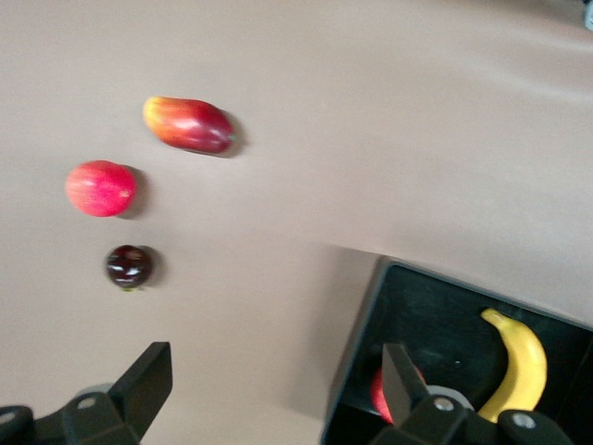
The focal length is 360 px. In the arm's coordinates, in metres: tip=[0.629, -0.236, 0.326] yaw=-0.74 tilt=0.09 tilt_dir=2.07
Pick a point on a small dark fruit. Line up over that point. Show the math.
Small dark fruit: at (128, 266)
Spot straight below the gripper: (313, 257)
Error right in the image ≈ -0.243 m
Error up in the image ≈ -0.005 m
Image right, in the arm's axes = (cos(yaw), sin(yaw)) = (cos(-0.74), sin(-0.74)) = (0.738, -0.674)
Image up, in the arm's axes = (-sin(yaw), cos(yaw)) = (0.674, 0.738)
Move = error right × image right + error up × image up = -0.243 × (0.738, -0.674) + (-0.005) × (0.674, 0.738) = (-0.183, 0.160) m
New position = tip + move = (0.629, -0.236) + (-0.183, 0.160) = (0.446, -0.076) m
Distance to move = √((-0.183)² + 0.160²) = 0.243 m
Lined up before the move (within 0.02 m)? 0.243 ≥ 0.02, so no
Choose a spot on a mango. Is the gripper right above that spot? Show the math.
Mango: at (188, 124)
Spot straight below the gripper: (313, 257)
Error right in the image ≈ -0.148 m
Error up in the image ≈ 0.174 m
Image right, in the arm's axes = (cos(yaw), sin(yaw)) = (cos(-0.74), sin(-0.74)) = (0.738, -0.674)
Image up, in the arm's axes = (-sin(yaw), cos(yaw)) = (0.674, 0.738)
Move = error right × image right + error up × image up = -0.148 × (0.738, -0.674) + 0.174 × (0.674, 0.738) = (0.008, 0.228) m
New position = tip + move = (0.629, -0.236) + (0.008, 0.228) = (0.637, -0.008) m
Distance to move = √(0.008² + 0.228²) = 0.228 m
Lined up (within 0.02 m)? 0.228 ≥ 0.02, so no
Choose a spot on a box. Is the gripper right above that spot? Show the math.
Box: at (365, 352)
Spot straight below the gripper: (313, 257)
Error right in the image ≈ 0.071 m
Error up in the image ≈ -0.137 m
Image right, in the arm's axes = (cos(yaw), sin(yaw)) = (cos(-0.74), sin(-0.74)) = (0.738, -0.674)
Image up, in the arm's axes = (-sin(yaw), cos(yaw)) = (0.674, 0.738)
Move = error right × image right + error up × image up = 0.071 × (0.738, -0.674) + (-0.137) × (0.674, 0.738) = (-0.040, -0.149) m
New position = tip + move = (0.629, -0.236) + (-0.040, -0.149) = (0.589, -0.385) m
Distance to move = √((-0.040)² + (-0.149)²) = 0.154 m
Lined up (within 0.02 m)? 0.154 ≥ 0.02, so no
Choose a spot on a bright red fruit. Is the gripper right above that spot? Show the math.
Bright red fruit: at (100, 188)
Spot straight below the gripper: (313, 257)
Error right in the image ≈ -0.265 m
Error up in the image ≈ 0.098 m
Image right, in the arm's axes = (cos(yaw), sin(yaw)) = (cos(-0.74), sin(-0.74)) = (0.738, -0.674)
Image up, in the arm's axes = (-sin(yaw), cos(yaw)) = (0.674, 0.738)
Move = error right × image right + error up × image up = -0.265 × (0.738, -0.674) + 0.098 × (0.674, 0.738) = (-0.130, 0.251) m
New position = tip + move = (0.629, -0.236) + (-0.130, 0.251) = (0.499, 0.015) m
Distance to move = √((-0.130)² + 0.251²) = 0.283 m
Lined up (within 0.02 m)? 0.283 ≥ 0.02, so no
